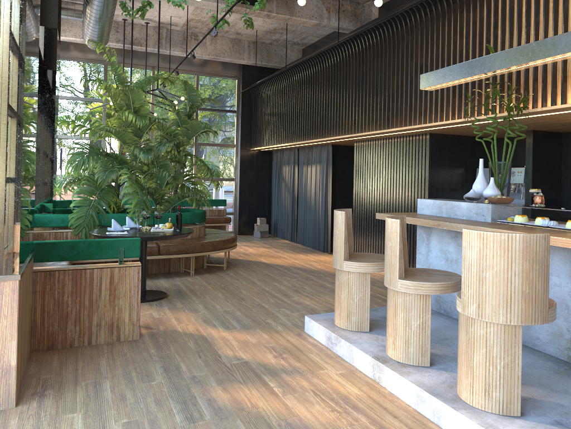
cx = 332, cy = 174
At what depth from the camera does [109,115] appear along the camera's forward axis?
1066 cm

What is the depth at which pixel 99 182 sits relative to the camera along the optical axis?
6.98 m

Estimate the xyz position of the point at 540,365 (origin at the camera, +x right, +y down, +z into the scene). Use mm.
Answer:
(1421, 1296, 3378)

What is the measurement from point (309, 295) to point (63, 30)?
7.40 m

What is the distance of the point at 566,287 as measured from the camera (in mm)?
3475

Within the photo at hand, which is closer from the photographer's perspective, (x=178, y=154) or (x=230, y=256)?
(x=178, y=154)

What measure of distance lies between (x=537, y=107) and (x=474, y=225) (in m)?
1.47

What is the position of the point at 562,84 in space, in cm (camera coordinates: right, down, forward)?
(197, -77, 423)

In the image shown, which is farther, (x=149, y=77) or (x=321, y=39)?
(x=321, y=39)

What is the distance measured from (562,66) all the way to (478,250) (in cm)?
235

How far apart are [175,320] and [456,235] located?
109 inches

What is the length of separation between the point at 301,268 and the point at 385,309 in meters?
2.98

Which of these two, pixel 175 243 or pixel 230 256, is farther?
pixel 230 256

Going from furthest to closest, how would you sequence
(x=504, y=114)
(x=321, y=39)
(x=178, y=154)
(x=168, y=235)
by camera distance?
(x=321, y=39)
(x=178, y=154)
(x=168, y=235)
(x=504, y=114)

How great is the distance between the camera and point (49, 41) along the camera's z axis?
6.45 m

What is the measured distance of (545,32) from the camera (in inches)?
174

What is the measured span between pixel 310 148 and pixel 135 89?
12.4ft

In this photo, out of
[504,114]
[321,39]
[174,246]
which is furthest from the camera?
[321,39]

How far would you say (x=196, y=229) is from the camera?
289 inches

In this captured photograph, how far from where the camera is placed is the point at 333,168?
940cm

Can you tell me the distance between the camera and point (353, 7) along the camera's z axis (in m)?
8.53

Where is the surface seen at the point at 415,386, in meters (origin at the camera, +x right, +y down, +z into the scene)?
(0.50, 1.28, 3.00)

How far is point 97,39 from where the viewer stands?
25.7 feet
